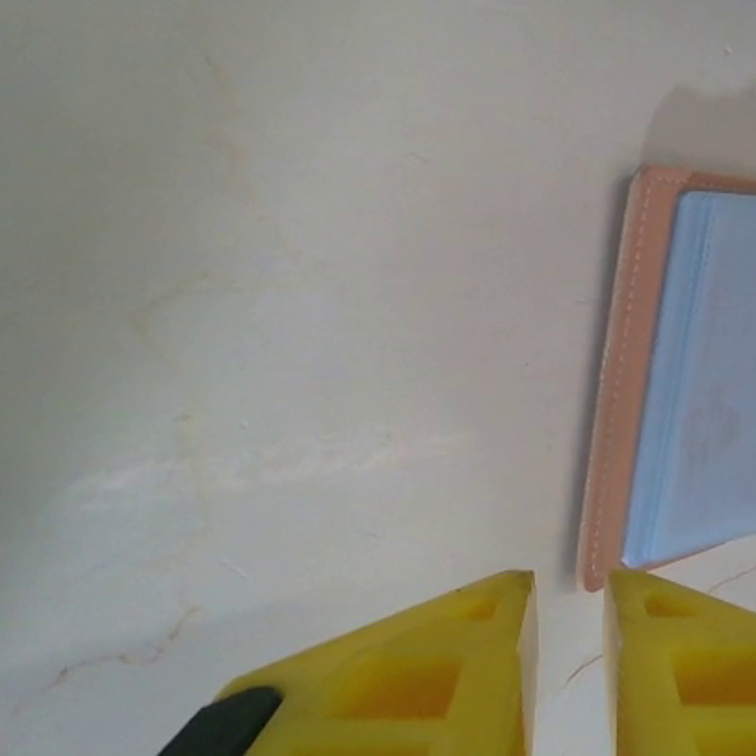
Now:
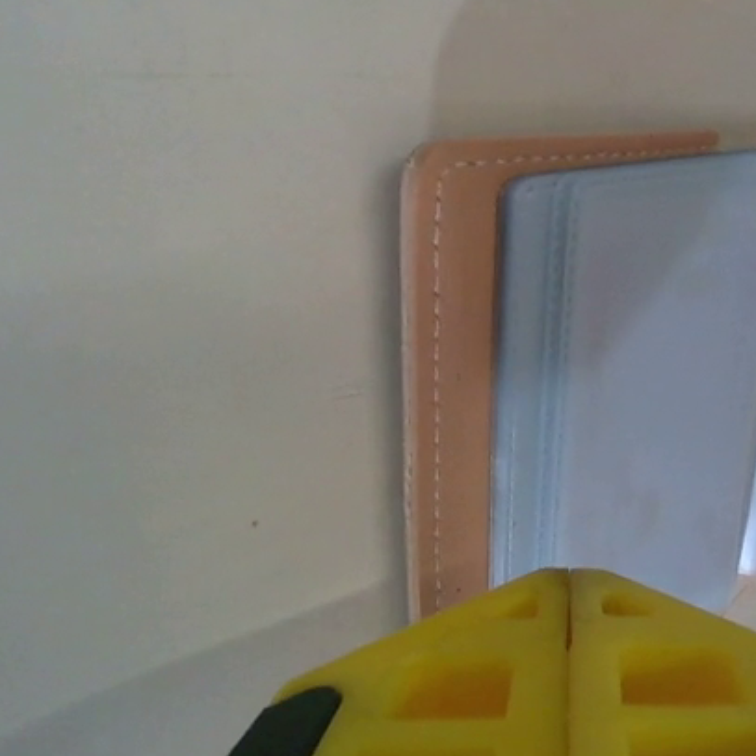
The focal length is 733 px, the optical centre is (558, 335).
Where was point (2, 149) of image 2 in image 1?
[481, 141]
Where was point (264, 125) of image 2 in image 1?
[574, 147]
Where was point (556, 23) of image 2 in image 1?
[708, 113]
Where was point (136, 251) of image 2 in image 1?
[514, 198]
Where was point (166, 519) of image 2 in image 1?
[493, 345]
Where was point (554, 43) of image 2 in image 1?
[705, 124]
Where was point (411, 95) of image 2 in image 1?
[636, 142]
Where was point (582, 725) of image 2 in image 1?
on the gripper
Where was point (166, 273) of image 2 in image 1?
[522, 212]
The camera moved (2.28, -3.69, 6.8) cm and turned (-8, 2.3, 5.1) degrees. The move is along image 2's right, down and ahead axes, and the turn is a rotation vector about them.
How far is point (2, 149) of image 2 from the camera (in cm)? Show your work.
Same point in image 1: (481, 141)
Lens distortion: too large to triangulate
Depth ≈ 6.0 cm
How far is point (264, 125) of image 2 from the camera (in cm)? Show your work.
Same point in image 1: (574, 147)
Lens distortion: small
With the camera's turn undone = (574, 147) rotated by (8, -2.3, -5.1) degrees = (522, 34)
Parallax in x = 522 - 264 = 258 px
Pixels from centre = 522 - 558 = -36 px
Depth = (focal length · move right - pixels from centre · move ahead) / parallax = (733 · 2.28 - (-36) · 6.8) / 258 = (1671.24 - (-244.8)) / 258 = 1916.04 / 258 = 7.4 cm
